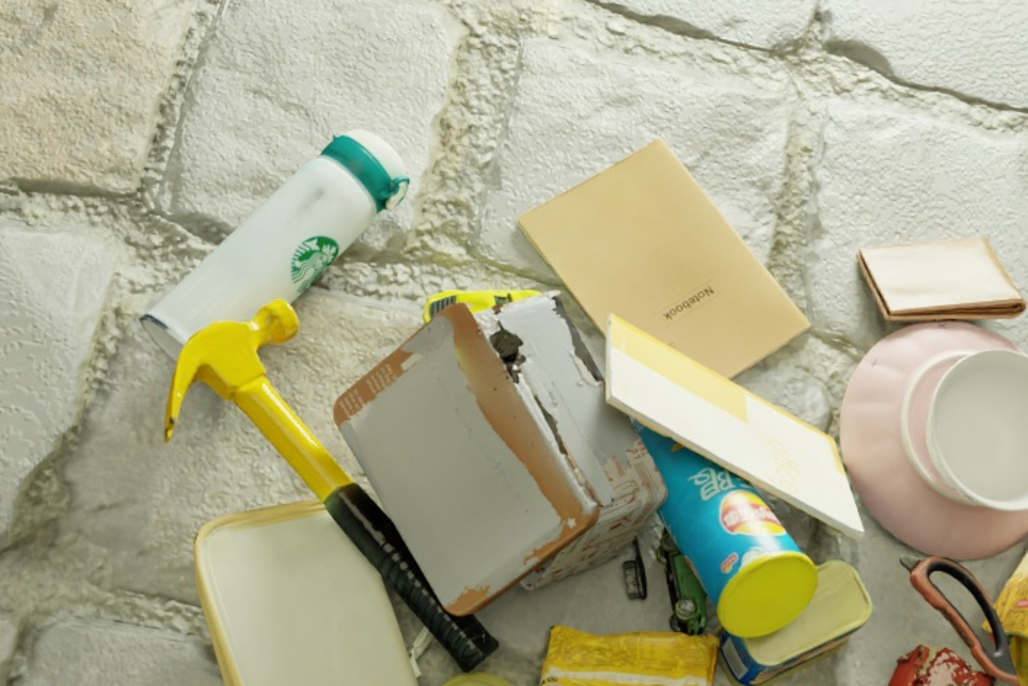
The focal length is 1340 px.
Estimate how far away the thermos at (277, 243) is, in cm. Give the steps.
Opposite edges: (170, 354), (391, 146)
Real size across the line of sight ~ 22.7 cm
Apparent size = sqrt((391 - 170)**2 + (354 - 146)**2) = 303 px
Distance = focal length * real size / apparent size = 1340 * 22.7 / 303 = 100.4 cm
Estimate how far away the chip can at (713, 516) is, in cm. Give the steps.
Opposite edges: (633, 421), (759, 637)
Real size across the line of sight ~ 17.4 cm
Apparent size = sqrt((759 - 633)**2 + (637 - 421)**2) = 250 px
Distance = focal length * real size / apparent size = 1340 * 17.4 / 250 = 93.3 cm
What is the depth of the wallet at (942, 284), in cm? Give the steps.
Opposite edges: (870, 291), (1011, 278)
Real size across the line of sight ~ 11.4 cm
Apparent size = sqrt((1011 - 870)**2 + (291 - 278)**2) = 142 px
Distance = focal length * real size / apparent size = 1340 * 11.4 / 142 = 107.6 cm
